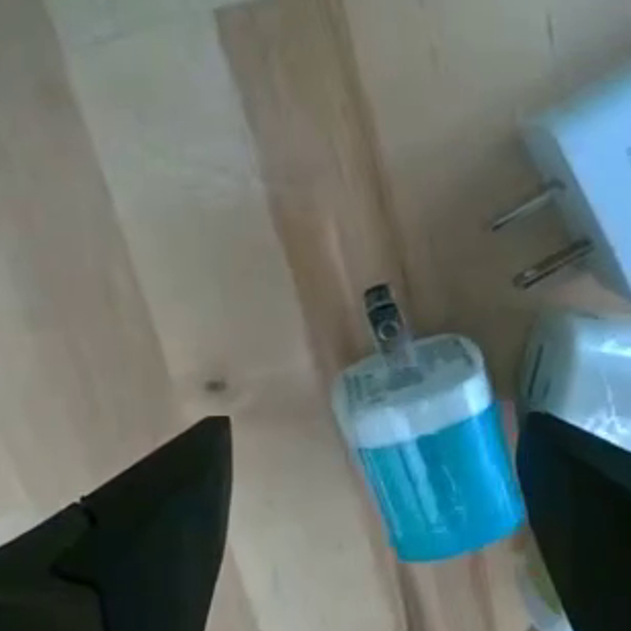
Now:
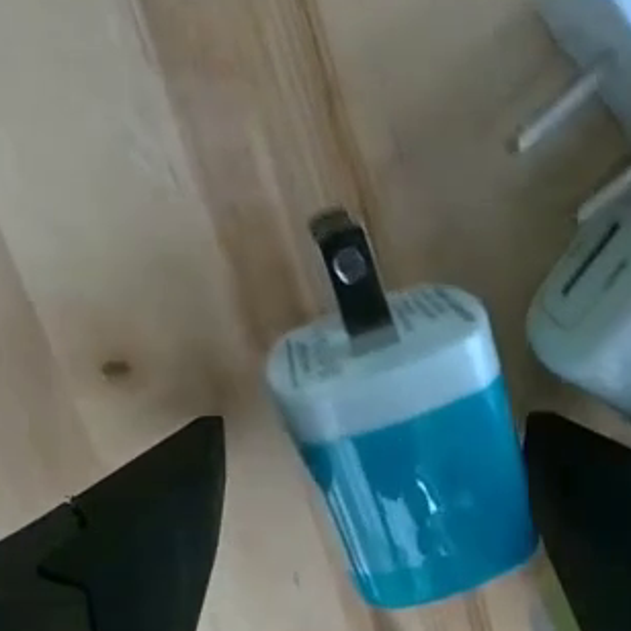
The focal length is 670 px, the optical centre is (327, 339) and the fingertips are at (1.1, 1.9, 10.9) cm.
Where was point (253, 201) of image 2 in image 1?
[323, 267]
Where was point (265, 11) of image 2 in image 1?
[338, 136]
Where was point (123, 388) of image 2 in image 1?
[220, 400]
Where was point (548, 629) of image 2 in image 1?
[527, 581]
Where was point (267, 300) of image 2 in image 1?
[330, 338]
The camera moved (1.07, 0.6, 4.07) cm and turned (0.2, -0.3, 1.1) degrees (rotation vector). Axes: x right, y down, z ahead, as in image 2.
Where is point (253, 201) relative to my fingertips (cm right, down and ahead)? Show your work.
Same point in image 1: (323, 267)
Lens distortion: small
Without the rotation = (323, 267) rotated by (-0.2, 0.3, -1.1) degrees = (325, 269)
Disparity in x = 325 - 253 = 72 px
Pixels from centre = 325 - 327 = -2 px
Depth = (focal length · move right - pixels from centre · move ahead) / disparity = (670 · 1.07 - (-2) · 4.07) / 72 = (716.9 - (-8.14)) / 72 = 725.04 / 72 = 10.1 cm
Right of the camera = (x - centre x) · depth / focal length = (253 - 327) · 10.1 / 670 = -1.1 cm
Down from the camera = (y - centre y) · depth / focal length = (201 - 339) · 10.1 / 670 = -2.1 cm
From the fingertips = (right, down, depth) - fingertips = (-1.1, -2.1, 10.1) - (1.1, 1.9, 10.9) = (-2.2, -4.0, -0.8) cm
Between the fingers? no
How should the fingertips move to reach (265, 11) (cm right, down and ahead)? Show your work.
Same point in image 1: (338, 136)
Lens distortion: small
Without the rotation = (338, 136) rotated by (-0.2, 0.3, -1.1) degrees = (338, 138)
Disparity in y = 138 - 11 = 127 px
Pixels from centre = 138 - 339 = -201 px
Depth = (focal length · move down - pixels from centre · move ahead) / disparity = (670 · 0.6 - (-201) · 4.07) / 127 = (402 - (-818.07)) / 127 = 1220.07 / 127 = 9.6 cm
Right of the camera = (x - centre x) · depth / focal length = (265 - 327) · 9.6 / 670 = -0.9 cm
Down from the camera = (y - centre y) · depth / focal length = (11 - 339) · 9.6 / 670 = -4.7 cm
From the fingertips = (right, down, depth) - fingertips = (-0.9, -4.7, 9.6) - (1.1, 1.9, 10.9) = (-2.0, -6.6, -1.3) cm
Between the fingers? no
